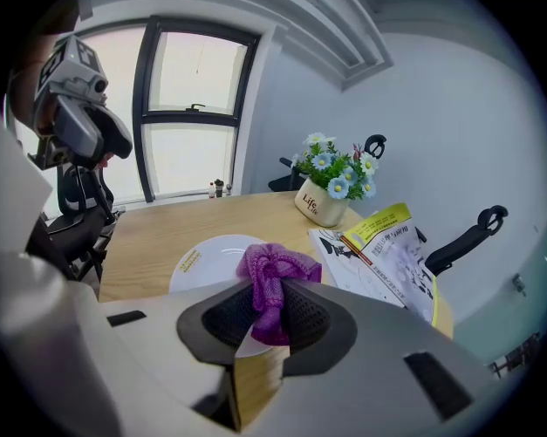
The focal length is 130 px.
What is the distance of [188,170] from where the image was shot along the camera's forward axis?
3.836ft

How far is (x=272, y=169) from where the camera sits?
4.450 feet

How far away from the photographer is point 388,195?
1.015m

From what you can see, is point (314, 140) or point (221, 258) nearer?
point (221, 258)

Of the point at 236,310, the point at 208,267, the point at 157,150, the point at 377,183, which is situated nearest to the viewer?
the point at 236,310

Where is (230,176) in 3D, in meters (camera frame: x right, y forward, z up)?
(-0.492, 1.437, 0.484)

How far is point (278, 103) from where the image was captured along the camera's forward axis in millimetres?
938

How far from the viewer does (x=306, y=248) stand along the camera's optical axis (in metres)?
0.230

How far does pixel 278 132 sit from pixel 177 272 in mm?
1338

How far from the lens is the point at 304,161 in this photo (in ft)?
0.919

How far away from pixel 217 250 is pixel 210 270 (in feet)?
0.103

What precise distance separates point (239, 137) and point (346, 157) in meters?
1.255

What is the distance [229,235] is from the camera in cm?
19.6

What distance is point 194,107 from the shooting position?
84.6cm

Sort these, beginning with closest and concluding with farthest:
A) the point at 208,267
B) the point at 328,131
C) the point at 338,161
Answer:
the point at 208,267, the point at 338,161, the point at 328,131

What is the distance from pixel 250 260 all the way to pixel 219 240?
100mm

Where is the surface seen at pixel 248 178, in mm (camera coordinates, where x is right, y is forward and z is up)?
(-254, 1282, 405)

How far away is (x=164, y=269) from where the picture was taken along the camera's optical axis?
13.6 centimetres

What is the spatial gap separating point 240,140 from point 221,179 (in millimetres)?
501

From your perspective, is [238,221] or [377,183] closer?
[238,221]

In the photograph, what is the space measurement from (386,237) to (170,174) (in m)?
1.627

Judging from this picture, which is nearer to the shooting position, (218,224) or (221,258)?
(221,258)

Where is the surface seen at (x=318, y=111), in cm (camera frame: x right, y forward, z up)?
(49.8, 114.6, 115.1)
